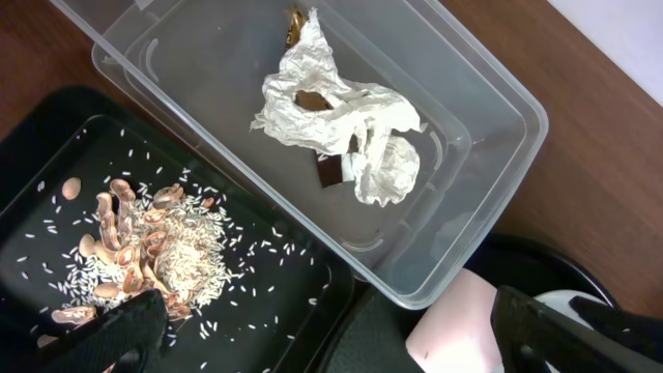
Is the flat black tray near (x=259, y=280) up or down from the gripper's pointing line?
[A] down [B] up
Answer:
[A] down
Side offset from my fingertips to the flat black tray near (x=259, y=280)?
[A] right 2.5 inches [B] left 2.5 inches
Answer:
[B] left 2.5 inches
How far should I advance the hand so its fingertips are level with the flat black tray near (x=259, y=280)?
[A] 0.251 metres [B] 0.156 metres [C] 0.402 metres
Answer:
[B] 0.156 metres
